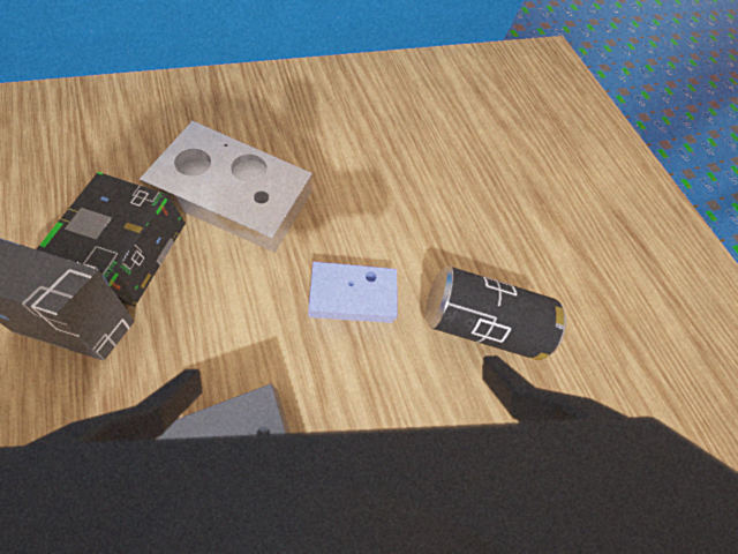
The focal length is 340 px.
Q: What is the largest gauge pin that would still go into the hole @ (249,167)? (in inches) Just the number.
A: 1.5
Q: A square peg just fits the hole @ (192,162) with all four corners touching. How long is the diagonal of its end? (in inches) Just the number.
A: 1.4
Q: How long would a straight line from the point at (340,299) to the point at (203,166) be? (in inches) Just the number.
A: 8.5
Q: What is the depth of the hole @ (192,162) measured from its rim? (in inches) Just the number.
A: 0.6
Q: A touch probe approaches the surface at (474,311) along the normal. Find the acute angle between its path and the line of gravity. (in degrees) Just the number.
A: 30
